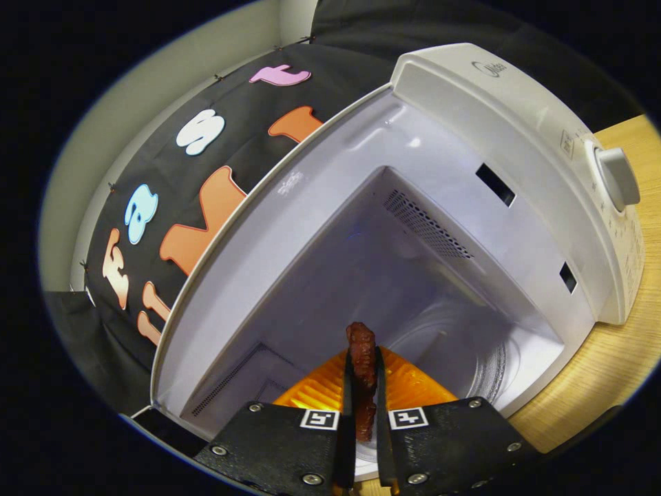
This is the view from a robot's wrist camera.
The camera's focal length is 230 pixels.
What depth does the camera see point (286, 235) at (metres)? Answer: 0.071 m
Estimate the distance between the camera and point (345, 127). In metres, please. Answer: 0.067 m
I'd like to know the distance between point (286, 235) and point (345, 127). In metres, please. Answer: 0.048 m
How far from the camera would you say point (328, 194) is (metres)? Answer: 0.069 m
